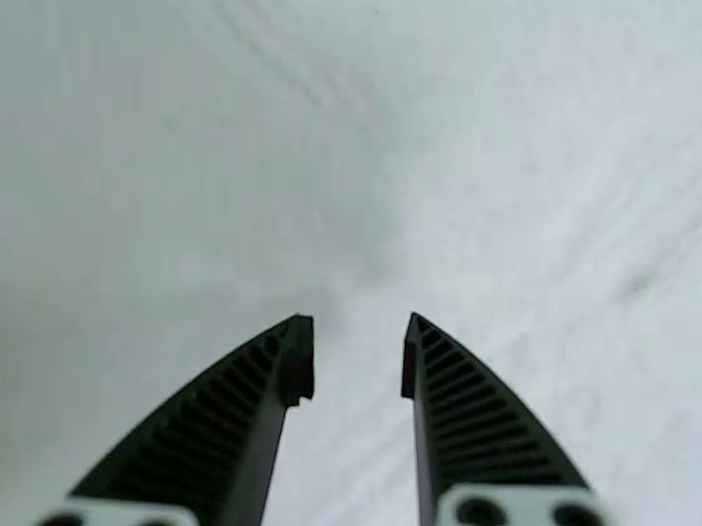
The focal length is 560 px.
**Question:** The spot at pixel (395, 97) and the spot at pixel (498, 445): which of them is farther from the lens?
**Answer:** the spot at pixel (395, 97)

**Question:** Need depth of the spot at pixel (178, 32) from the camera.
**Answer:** 138 millimetres

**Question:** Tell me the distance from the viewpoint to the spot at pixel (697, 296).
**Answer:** 153 millimetres

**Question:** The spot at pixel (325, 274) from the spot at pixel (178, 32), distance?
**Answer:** 70 millimetres

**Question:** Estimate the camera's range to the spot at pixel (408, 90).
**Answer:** 144 millimetres

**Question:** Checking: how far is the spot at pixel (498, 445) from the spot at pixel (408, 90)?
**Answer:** 91 millimetres

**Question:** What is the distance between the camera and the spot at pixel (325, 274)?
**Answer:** 145 millimetres

